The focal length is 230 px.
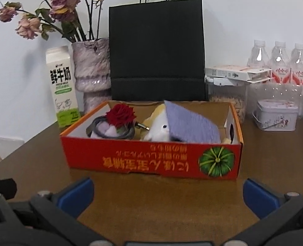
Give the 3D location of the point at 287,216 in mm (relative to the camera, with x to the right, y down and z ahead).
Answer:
(46, 33, 64)

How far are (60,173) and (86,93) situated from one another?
0.984ft

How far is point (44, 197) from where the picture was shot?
84 millimetres

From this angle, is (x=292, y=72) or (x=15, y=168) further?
(x=292, y=72)

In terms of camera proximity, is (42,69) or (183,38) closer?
(183,38)

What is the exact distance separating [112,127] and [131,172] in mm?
100

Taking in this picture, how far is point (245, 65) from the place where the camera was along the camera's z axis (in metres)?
0.59

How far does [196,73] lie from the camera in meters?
0.55

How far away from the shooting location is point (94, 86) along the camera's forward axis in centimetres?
62.5

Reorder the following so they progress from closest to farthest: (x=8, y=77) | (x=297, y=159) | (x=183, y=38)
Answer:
1. (x=297, y=159)
2. (x=183, y=38)
3. (x=8, y=77)

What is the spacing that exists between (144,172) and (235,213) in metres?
0.17

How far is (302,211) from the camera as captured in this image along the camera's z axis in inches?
2.70

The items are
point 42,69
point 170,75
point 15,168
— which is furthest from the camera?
point 42,69

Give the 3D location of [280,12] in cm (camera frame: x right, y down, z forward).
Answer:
(36.1, -31.9, 52.3)

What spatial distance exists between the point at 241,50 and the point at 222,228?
51.1 centimetres

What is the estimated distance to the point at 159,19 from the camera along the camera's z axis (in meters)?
0.53

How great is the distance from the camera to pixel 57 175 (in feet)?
1.37

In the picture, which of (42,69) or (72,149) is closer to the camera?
(72,149)

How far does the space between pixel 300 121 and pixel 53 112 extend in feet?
2.87

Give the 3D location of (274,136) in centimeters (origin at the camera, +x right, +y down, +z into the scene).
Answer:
(29.6, 3.1, 49.8)

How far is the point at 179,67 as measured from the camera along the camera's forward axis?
55.5cm

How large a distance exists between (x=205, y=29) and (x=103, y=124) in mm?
395

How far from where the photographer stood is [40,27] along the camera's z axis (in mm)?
550
